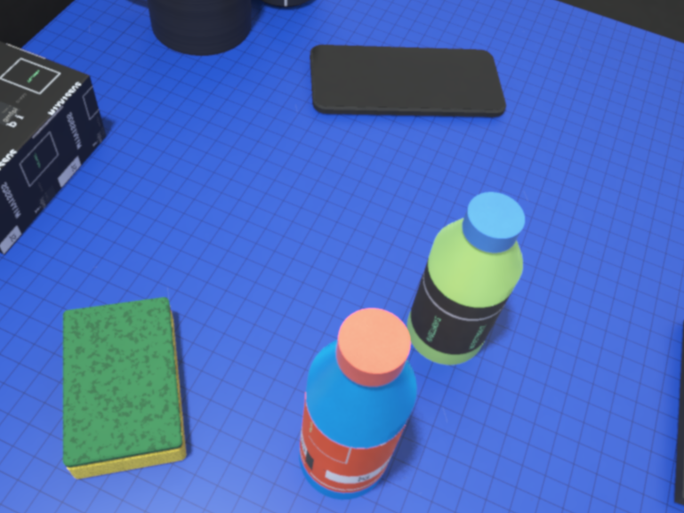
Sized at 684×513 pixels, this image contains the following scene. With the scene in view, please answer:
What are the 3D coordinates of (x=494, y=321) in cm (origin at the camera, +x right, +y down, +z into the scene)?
(9.1, 3.9, 41.9)

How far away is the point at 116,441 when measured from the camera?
1.245ft

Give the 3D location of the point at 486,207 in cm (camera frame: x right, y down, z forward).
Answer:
(7.5, -2.5, 36.4)

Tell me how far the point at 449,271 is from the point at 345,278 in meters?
0.116

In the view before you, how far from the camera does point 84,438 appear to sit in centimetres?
37.9

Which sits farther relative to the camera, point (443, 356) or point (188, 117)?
point (188, 117)

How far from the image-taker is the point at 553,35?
0.651m

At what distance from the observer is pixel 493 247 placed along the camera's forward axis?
361 millimetres

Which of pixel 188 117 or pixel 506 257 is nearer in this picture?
pixel 506 257

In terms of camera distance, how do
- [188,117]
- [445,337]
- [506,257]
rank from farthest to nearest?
1. [188,117]
2. [445,337]
3. [506,257]

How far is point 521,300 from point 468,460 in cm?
12.3

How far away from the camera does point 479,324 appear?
1.339 feet

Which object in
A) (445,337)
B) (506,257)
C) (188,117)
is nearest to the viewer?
(506,257)

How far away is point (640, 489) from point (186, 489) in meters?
0.266

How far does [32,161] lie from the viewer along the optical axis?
45.8 cm

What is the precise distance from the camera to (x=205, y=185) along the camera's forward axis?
51.6 cm

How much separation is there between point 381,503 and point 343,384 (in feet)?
0.432

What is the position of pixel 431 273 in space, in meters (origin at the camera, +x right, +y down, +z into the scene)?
(0.051, 0.010, 0.396)

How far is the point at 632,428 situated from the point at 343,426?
0.733 feet

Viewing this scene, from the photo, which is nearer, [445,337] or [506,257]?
[506,257]

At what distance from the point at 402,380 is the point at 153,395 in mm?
160

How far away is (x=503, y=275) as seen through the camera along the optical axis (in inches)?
14.82

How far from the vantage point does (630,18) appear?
2.089 meters
